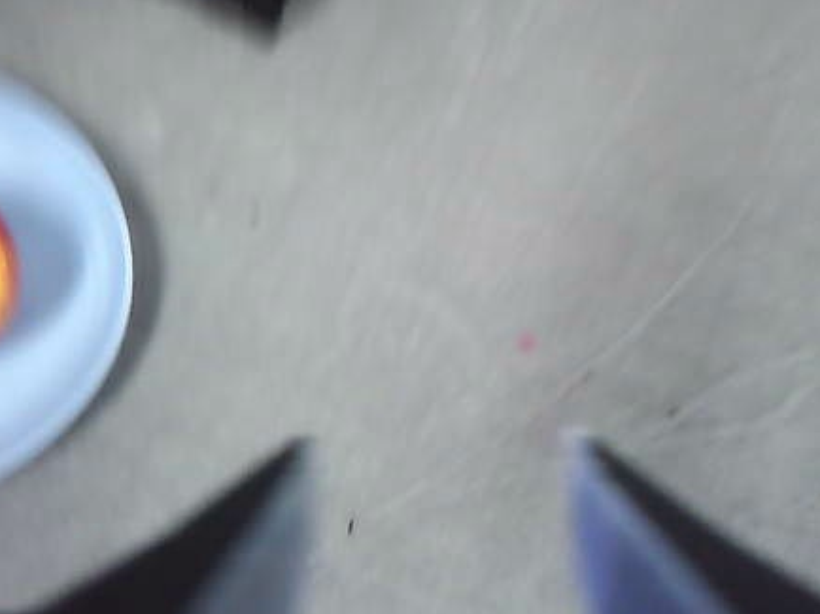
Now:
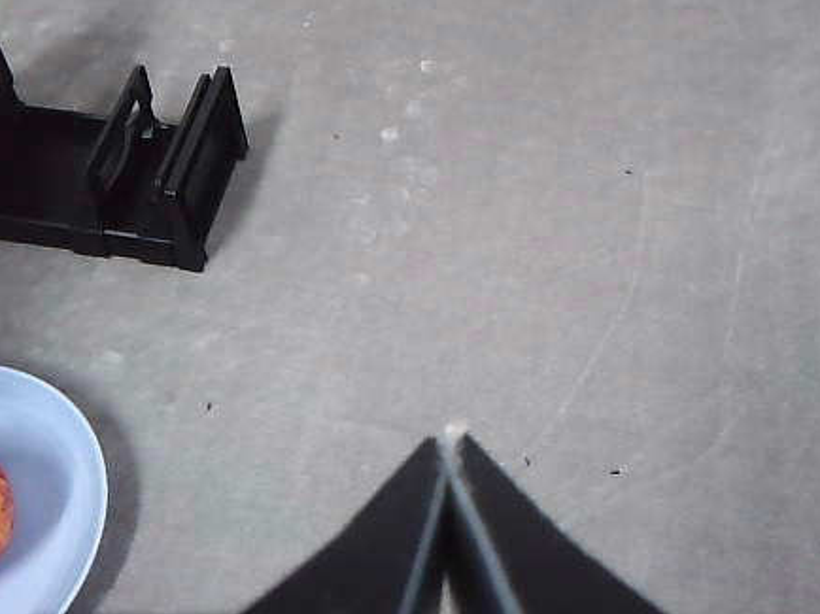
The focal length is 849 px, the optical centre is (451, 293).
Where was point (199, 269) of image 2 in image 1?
[269, 44]
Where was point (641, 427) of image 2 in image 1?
[711, 370]
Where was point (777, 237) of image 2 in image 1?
out of view
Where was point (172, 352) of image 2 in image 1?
[223, 138]
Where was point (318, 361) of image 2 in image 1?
[386, 198]
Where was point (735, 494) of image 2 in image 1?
[786, 465]
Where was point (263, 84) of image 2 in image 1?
out of view
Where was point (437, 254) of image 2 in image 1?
[543, 107]
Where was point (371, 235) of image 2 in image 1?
[475, 61]
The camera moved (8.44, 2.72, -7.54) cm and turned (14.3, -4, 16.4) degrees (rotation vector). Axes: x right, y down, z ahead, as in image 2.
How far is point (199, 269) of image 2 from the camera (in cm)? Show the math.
Same point in image 1: (269, 44)
Lens distortion: small
Without the rotation = (269, 44) rotated by (-14.3, 4, -16.4) degrees = (304, 312)
Disparity in x = 304 - 199 = 105 px
Pixels from centre = 304 - 451 = -147 px
Depth = (focal length × move right - pixels from centre × move ahead) / disparity = (849 × 8.44 - (-147) × (-7.54)) / 105 = (7165.56 - 1108.38) / 105 = 6057.18 / 105 = 57.7 cm
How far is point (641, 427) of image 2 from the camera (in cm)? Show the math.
Same point in image 1: (711, 370)
Lens distortion: small
Without the rotation = (711, 370) rotated by (-14.3, 4, -16.4) degrees = (834, 502)
Disparity in x = 834 - 641 = 193 px
Pixels from centre = 834 - 451 = 383 px
Depth = (focal length × move right - pixels from centre × move ahead) / disparity = (849 × 8.44 - 383 × (-7.54)) / 193 = (7165.56 - (-2887.82)) / 193 = 10053.38 / 193 = 52.1 cm
